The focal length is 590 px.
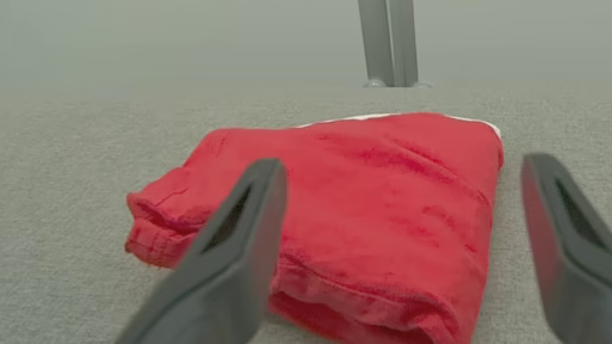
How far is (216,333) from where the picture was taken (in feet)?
0.264

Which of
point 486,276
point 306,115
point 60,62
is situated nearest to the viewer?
point 486,276

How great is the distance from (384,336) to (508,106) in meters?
0.250

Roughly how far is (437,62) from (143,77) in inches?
18.65

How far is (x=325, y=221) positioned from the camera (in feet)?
0.829

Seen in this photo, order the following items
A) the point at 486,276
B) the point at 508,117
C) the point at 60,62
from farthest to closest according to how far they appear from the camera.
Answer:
the point at 60,62
the point at 508,117
the point at 486,276

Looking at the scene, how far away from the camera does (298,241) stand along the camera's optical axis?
0.235 meters

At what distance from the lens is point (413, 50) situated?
0.794 meters

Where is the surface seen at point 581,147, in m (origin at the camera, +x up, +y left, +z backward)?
(0.015, -0.179, -0.365)

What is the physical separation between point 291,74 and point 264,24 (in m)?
0.084

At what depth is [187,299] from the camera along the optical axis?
8.0cm

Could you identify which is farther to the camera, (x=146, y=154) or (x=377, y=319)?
(x=146, y=154)

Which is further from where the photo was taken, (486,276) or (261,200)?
(486,276)

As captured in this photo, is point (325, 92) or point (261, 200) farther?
point (325, 92)

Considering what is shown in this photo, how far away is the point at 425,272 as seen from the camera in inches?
9.27

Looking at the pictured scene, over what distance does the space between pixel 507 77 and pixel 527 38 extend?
0.059 metres

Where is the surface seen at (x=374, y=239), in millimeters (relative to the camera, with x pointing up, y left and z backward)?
(-28, -29, -246)

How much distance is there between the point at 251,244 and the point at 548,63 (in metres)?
0.747

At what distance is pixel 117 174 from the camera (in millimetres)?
426

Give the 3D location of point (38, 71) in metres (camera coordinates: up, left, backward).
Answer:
(0.171, 0.445, -1.039)

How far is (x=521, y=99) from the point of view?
1.452 feet

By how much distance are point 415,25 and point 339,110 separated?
14.36 inches

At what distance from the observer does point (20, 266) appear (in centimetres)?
35.3
